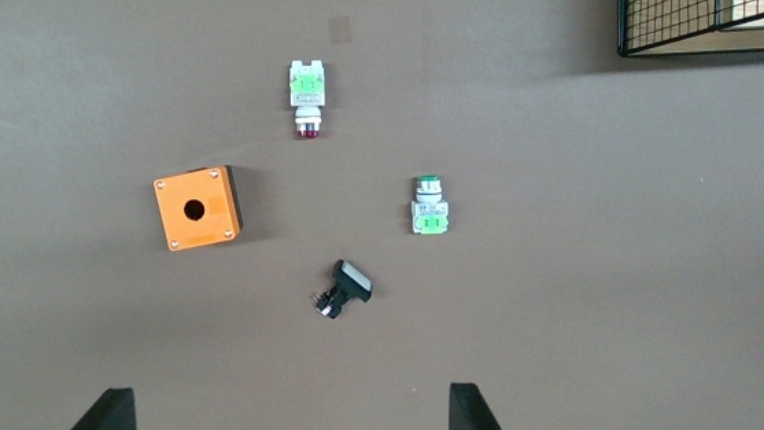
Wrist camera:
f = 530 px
which direction should the robot hand go, and how much, to face the orange box at (198, 205) straight on
In centimetres, please. Answer: left: 12.8, then up: 1.8
Looking down the gripper's axis, how far ahead of the tips is the orange box at (198, 205) in centimetres? Number only. Answer: 39.9
